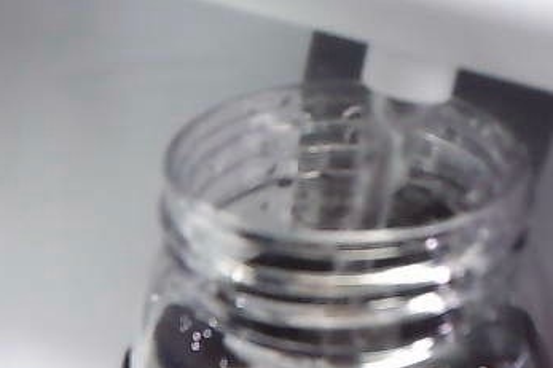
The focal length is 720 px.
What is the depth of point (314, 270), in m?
0.085
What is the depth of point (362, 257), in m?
0.085
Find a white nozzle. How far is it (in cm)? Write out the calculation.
Pixel: (408, 74)
Endpoints: (364, 64), (452, 91)
Span in the image = √((452 - 364)² + (91 - 64)²) = 92 px
Actual span ≈ 1.1 cm
Distance = focal length · actual span / span in the image = 720 · 1.1 / 92 = 8.6 cm
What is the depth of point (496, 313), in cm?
9.0
